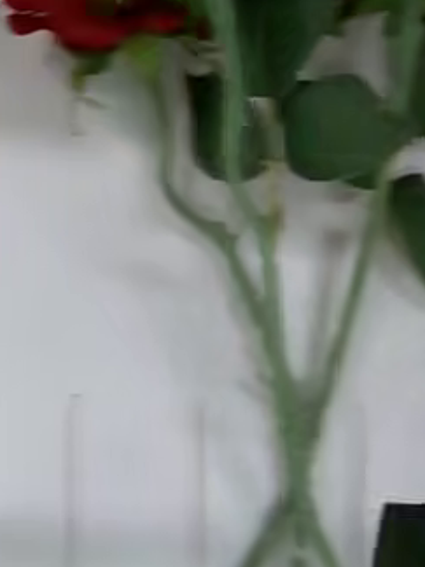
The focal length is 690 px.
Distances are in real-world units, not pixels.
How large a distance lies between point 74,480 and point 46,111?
0.485 feet

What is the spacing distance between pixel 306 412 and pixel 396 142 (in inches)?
4.26

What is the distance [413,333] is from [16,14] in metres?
0.185

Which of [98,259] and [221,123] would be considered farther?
[98,259]

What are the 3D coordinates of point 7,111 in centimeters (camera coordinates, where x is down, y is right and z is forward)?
(-7.1, -8.4, 27.2)

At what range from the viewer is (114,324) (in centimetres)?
27.6

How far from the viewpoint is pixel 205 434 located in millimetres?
278

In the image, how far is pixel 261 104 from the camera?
0.768ft

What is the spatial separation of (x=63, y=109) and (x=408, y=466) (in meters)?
0.191

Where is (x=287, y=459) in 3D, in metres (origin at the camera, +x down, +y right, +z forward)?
(0.064, 0.027, 0.272)

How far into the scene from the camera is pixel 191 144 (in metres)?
0.269

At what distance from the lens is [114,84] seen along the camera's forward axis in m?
0.271

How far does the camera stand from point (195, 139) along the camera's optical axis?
24.5 cm

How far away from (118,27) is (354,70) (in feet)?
0.348

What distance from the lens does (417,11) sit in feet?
0.736

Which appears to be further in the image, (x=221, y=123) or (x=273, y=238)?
(x=273, y=238)

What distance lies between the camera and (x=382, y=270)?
0.890 feet

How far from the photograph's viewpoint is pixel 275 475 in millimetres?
278

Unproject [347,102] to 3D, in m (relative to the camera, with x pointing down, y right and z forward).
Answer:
(-0.058, 0.043, 0.221)

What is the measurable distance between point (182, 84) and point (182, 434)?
0.138 meters

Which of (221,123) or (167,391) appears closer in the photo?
(221,123)
